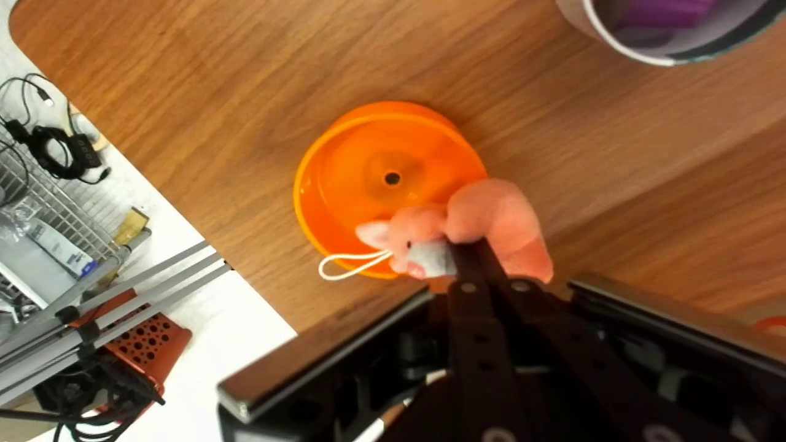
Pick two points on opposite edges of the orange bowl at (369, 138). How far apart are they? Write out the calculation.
True span ≈ 8.4 cm
Opposite edges: (298, 220), (453, 123)
Span in pixels = √((453 − 298)² + (220 − 123)²) = 183 px
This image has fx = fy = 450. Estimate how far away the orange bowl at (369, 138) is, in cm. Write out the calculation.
Depth = focal length × true span / span in pixels = 450 × 8.4 / 183 = 20.7 cm
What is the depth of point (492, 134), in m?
0.213
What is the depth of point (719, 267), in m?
0.228
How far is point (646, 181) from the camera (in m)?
0.213
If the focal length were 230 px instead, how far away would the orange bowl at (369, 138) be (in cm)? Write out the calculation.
Depth = focal length × true span / span in pixels = 230 × 8.4 / 183 = 10.6 cm
